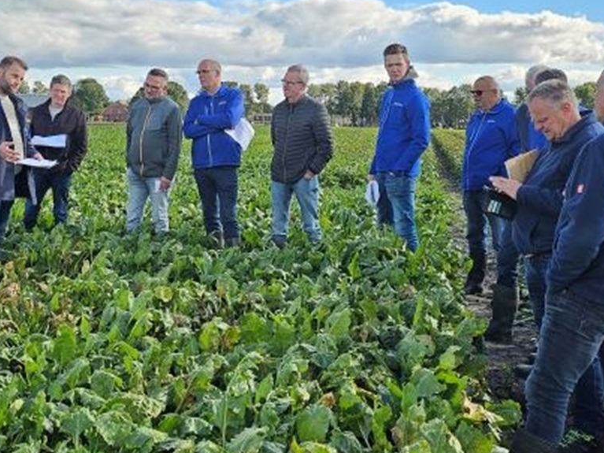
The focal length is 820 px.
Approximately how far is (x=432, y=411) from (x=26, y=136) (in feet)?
15.5

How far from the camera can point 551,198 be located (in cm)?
427

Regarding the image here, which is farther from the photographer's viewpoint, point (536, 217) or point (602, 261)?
point (536, 217)

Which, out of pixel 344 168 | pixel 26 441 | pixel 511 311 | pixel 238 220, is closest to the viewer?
pixel 26 441

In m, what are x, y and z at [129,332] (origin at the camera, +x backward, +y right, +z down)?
(-4.94, -1.03, 0.63)

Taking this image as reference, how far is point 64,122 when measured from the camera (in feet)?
28.3

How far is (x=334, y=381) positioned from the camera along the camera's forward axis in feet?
13.6

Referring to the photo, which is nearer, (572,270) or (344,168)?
(572,270)

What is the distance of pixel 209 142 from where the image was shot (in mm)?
8233

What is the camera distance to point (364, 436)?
3664mm

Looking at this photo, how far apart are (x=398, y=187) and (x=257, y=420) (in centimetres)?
436

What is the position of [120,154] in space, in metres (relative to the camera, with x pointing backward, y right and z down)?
(-28.05, -6.22, -2.48)

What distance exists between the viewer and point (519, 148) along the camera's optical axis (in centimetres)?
712

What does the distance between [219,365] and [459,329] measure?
1674mm

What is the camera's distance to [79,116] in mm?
8772

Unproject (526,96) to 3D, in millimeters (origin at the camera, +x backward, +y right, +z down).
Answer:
(-4917, 1362, -789)

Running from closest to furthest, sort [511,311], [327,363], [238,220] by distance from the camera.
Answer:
[327,363], [511,311], [238,220]

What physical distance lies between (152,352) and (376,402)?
1243mm

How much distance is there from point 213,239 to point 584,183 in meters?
5.36

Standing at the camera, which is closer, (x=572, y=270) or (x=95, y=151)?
(x=572, y=270)

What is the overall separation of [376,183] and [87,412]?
504cm

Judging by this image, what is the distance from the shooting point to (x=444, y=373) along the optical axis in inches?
164

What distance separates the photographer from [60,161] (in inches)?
335
